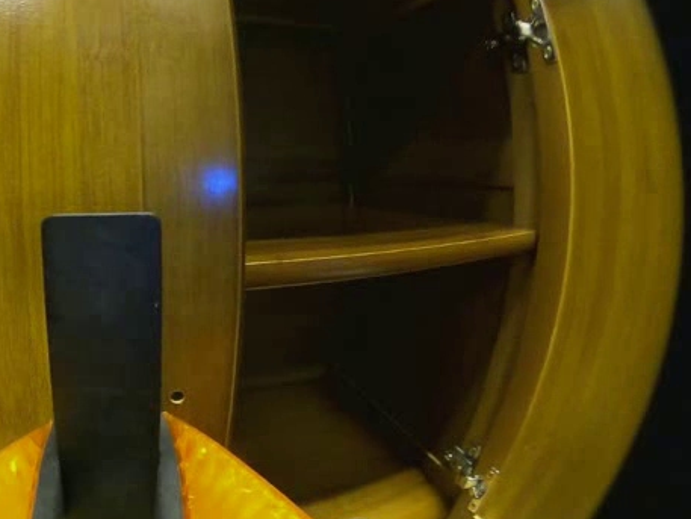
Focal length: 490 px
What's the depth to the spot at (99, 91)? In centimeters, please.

13.8 centimeters

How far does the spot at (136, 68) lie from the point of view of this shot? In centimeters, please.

13.9 centimeters

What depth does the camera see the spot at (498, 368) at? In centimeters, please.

34.3 centimeters

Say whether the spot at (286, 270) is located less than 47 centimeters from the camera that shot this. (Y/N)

Y

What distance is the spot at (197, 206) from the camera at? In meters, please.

0.153 meters

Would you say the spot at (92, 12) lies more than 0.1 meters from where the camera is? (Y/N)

Y

